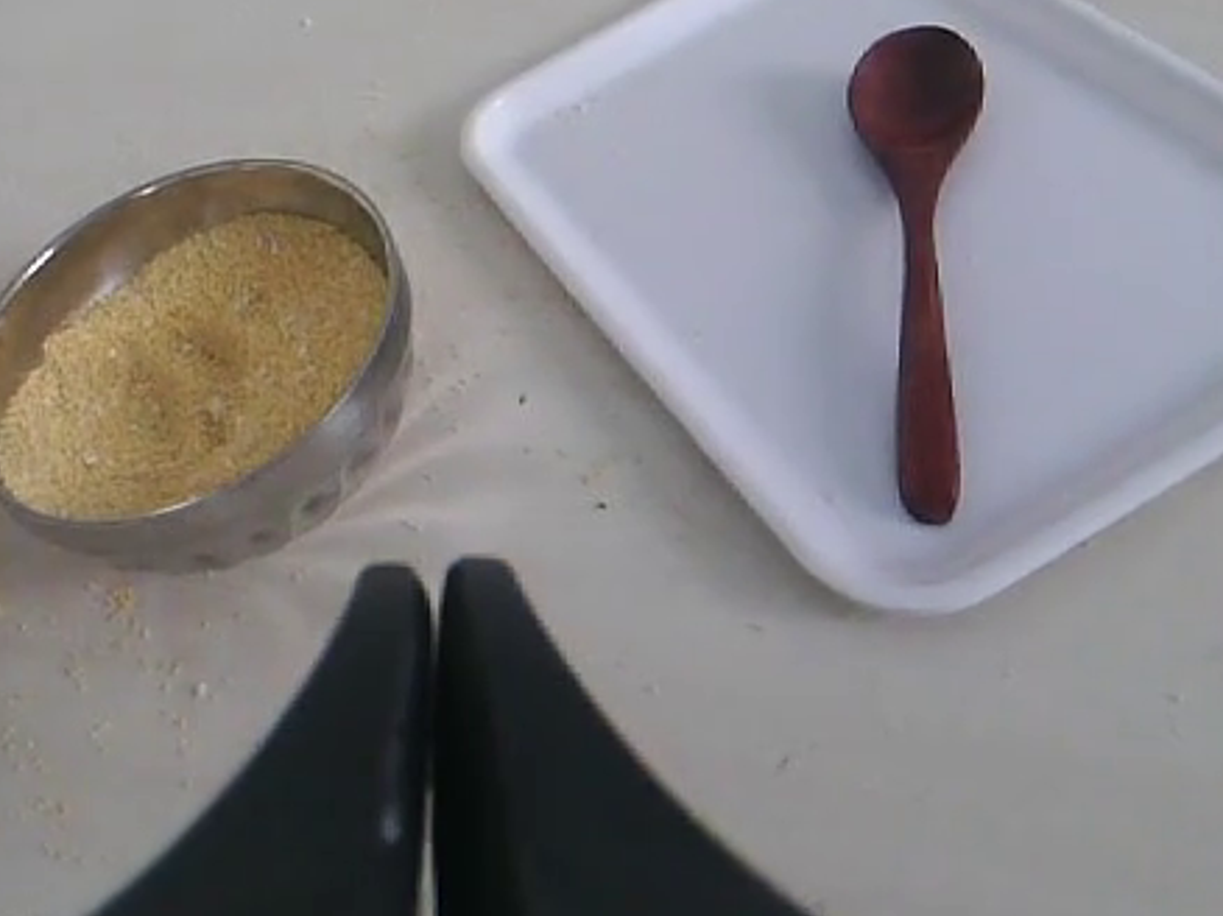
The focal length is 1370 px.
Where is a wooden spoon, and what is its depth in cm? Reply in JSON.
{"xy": [914, 85], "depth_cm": 45.0}
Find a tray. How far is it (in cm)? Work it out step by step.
Location: (1137, 227)
Opposite edges: (660, 397), (1187, 66)
Apparent span = √((1187 − 660)² + (397 − 66)²) = 622 px
Real span ≈ 19.5 cm
Depth = focal length × real span ÷ apparent span = 1370 × 19.5 ÷ 622 = 43.0 cm
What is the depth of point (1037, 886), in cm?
30.0
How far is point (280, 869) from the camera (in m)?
0.072
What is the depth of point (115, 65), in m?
0.633
